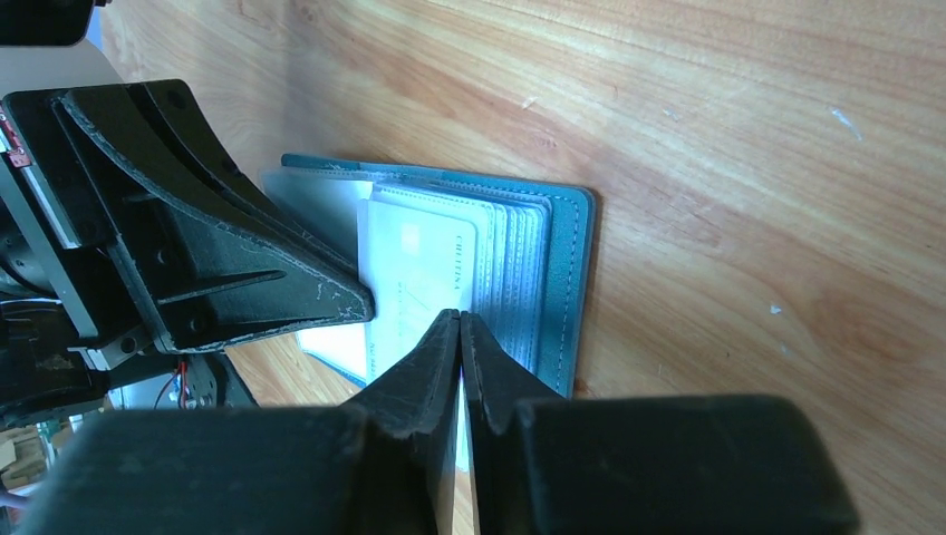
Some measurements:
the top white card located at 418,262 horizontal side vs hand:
left
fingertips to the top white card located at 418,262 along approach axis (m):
0.02
